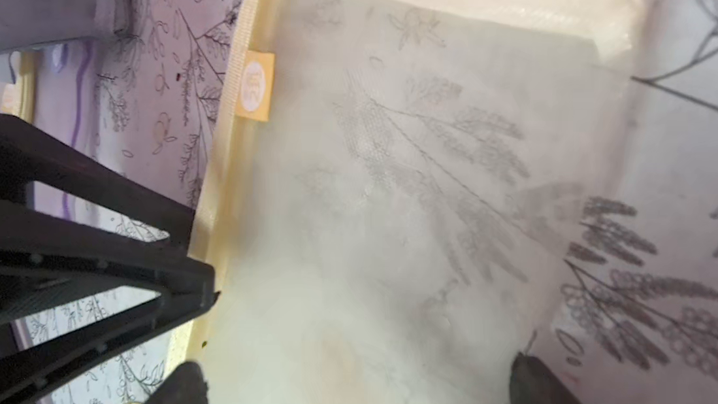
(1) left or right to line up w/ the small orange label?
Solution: Left.
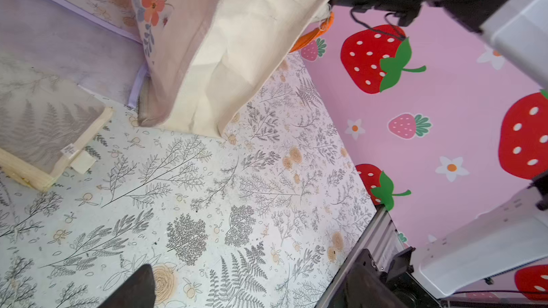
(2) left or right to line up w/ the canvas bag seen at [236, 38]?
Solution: Left.
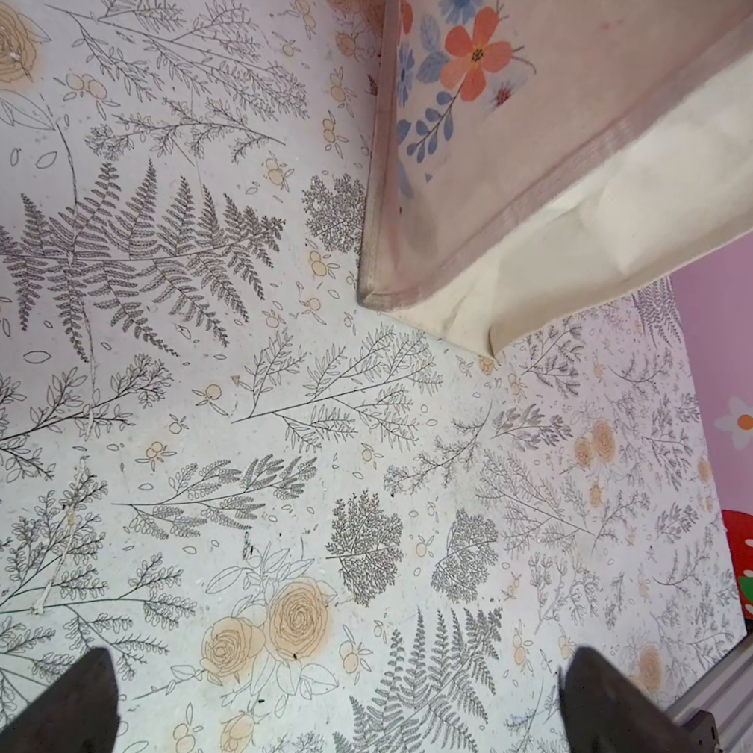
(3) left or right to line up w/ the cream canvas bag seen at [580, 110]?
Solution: Right.
